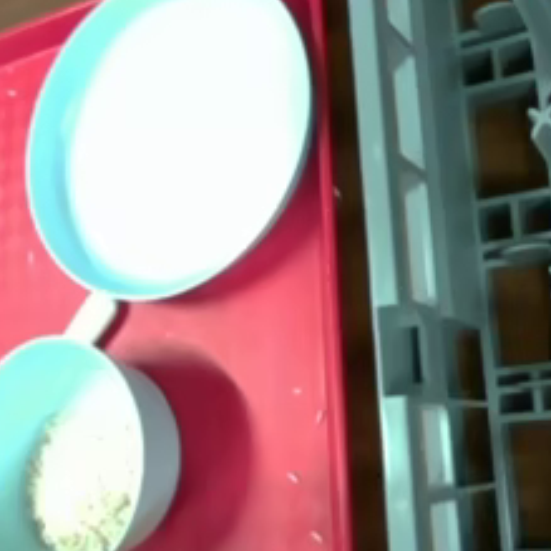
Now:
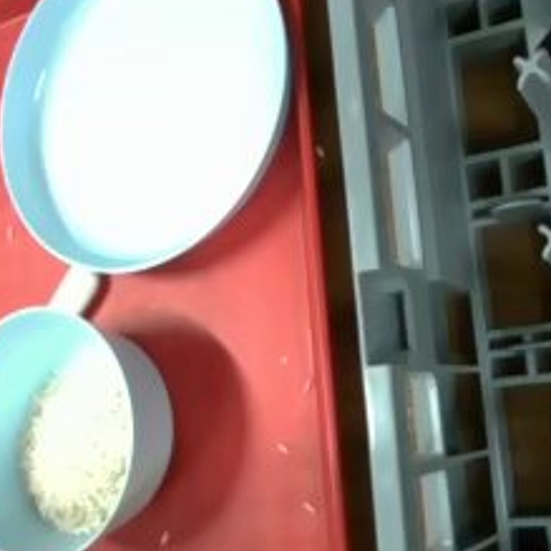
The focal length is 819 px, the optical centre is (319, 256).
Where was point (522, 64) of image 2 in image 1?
[535, 114]
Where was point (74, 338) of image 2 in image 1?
[87, 367]
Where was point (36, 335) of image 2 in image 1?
[49, 364]
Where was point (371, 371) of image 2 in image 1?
[387, 401]
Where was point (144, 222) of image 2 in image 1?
[163, 254]
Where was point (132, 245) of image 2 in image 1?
[152, 273]
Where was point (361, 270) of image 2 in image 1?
[379, 305]
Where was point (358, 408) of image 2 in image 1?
[371, 438]
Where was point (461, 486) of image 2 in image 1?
[469, 517]
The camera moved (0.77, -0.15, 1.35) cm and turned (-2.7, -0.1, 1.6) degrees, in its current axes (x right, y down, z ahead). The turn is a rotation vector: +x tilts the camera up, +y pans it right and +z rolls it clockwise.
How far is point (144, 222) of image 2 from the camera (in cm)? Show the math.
Match in image 1: (163, 254)
Lens distortion: small
With the camera's turn undone = (163, 254) rotated by (2.7, 0.1, -1.6) degrees = (164, 220)
Parallax in x = 164 - 144 = 20 px
Pixels from centre = 164 - 319 = -155 px
Depth = (focal length * move right - pixels from centre * move ahead) / parallax = (819 * 0.77 - (-155) * 1.35) / 20 = (630.63 - (-209.25)) / 20 = 839.88 / 20 = 42.0 cm
